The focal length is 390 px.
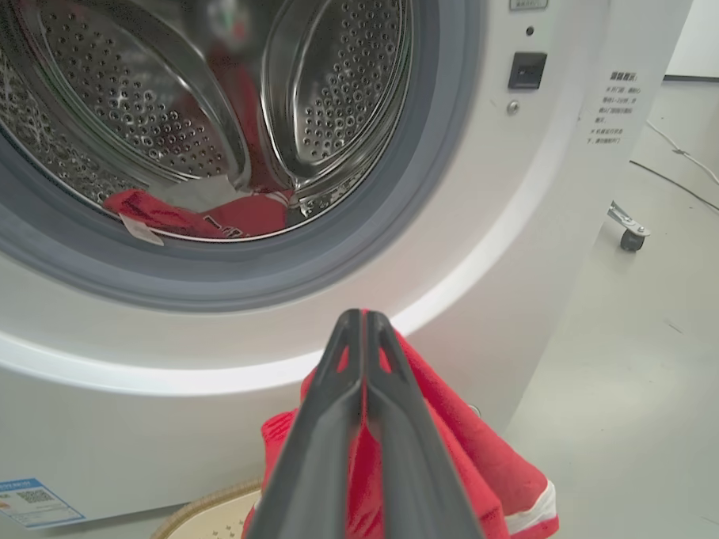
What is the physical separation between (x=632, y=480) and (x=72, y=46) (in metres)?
0.916

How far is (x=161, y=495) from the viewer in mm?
398

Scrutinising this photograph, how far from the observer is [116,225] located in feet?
0.955

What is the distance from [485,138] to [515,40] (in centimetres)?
5.7

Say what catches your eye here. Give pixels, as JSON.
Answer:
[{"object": "steel drum", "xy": [340, 82]}]

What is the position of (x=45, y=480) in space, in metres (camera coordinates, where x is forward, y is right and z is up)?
(0.342, -0.288, -0.194)

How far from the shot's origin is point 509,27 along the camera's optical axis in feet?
0.711

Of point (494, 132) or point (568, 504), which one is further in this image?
point (568, 504)

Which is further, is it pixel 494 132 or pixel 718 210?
pixel 718 210

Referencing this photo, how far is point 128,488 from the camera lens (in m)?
0.376

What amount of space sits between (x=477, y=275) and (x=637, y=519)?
1.367 feet

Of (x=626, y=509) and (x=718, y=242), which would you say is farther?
(x=718, y=242)

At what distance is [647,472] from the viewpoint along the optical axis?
488 millimetres

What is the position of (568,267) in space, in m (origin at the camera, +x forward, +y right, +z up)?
(0.321, 0.179, 0.001)

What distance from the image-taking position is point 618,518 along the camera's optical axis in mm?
440

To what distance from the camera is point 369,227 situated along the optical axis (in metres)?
0.275

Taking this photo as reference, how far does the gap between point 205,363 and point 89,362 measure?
0.082 meters

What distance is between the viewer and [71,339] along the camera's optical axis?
0.916 ft
